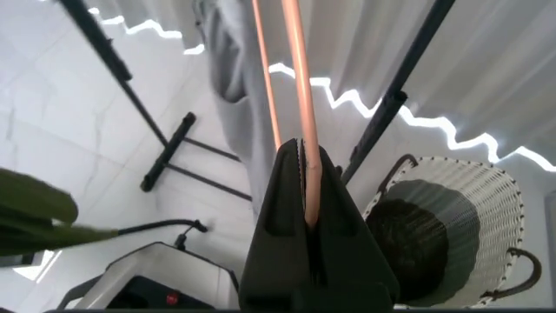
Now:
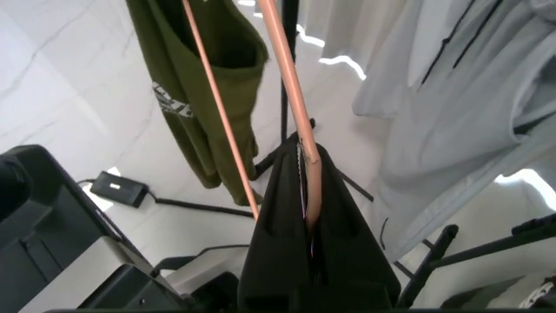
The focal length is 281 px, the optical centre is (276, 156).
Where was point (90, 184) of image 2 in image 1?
out of view
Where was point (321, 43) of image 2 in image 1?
[179, 35]
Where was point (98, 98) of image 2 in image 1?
out of view
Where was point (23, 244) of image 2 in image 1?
out of view
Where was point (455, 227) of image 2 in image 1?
[338, 168]
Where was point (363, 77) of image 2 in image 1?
hidden
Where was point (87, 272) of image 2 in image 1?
out of view
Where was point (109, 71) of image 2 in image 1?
out of view
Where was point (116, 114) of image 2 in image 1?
out of view
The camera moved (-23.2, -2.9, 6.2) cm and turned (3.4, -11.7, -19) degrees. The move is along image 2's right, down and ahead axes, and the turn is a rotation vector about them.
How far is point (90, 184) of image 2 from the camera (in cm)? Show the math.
Match in image 1: out of view, so can't triangulate
Depth ~ 115.2 cm
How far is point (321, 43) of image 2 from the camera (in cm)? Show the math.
Match in image 1: (179, 35)
Lens distortion: small
Without the rotation = (179, 35) rotated by (-3.4, 11.7, 19) degrees = (279, 43)
Disparity in x = 279 - 321 = -42 px
Pixels from centre = 279 - 276 = 3 px
Depth = (focal length * move right - pixels from centre * move ahead) / disparity = (281 * (-23.2) - 3 * 6.2) / (-42) = (-6519.2 - 18.6) / (-42) = -6537.8 / (-42) = 155.7 cm
